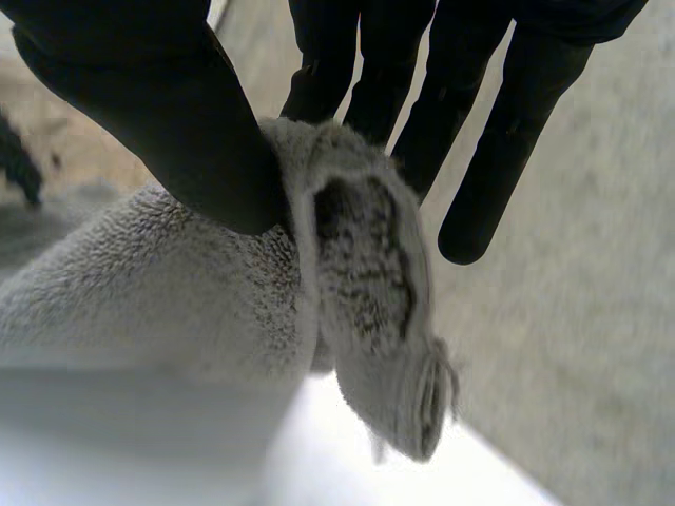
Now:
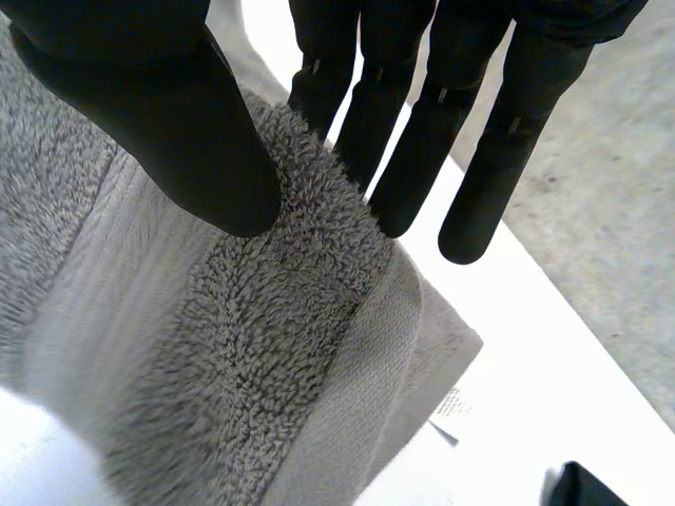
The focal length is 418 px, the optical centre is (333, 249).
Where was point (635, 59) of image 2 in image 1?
[486, 275]
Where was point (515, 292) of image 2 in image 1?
[464, 475]
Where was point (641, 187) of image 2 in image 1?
[522, 360]
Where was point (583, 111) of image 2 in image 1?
[466, 311]
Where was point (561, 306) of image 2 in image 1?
[501, 466]
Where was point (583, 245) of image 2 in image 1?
[500, 409]
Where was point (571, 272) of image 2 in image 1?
[498, 432]
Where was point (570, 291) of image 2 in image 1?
[503, 448]
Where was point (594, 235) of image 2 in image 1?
[504, 400]
